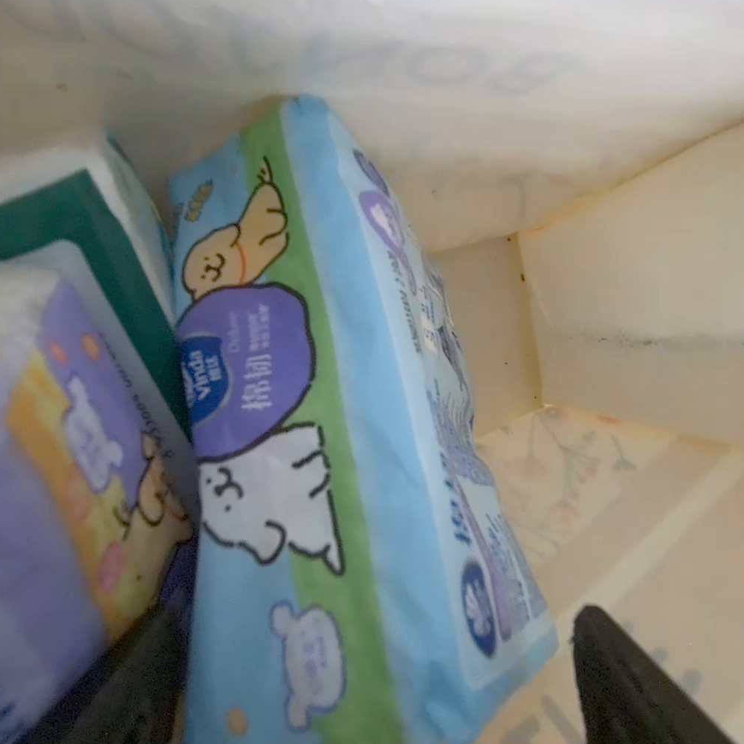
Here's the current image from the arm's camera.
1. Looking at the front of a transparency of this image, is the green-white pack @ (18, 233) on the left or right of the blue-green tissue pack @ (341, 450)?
left
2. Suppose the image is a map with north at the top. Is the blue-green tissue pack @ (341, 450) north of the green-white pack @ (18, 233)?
no
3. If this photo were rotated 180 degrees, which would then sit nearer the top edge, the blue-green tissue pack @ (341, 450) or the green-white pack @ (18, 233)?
the blue-green tissue pack
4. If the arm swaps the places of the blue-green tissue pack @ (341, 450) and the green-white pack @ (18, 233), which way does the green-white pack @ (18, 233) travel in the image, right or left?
right
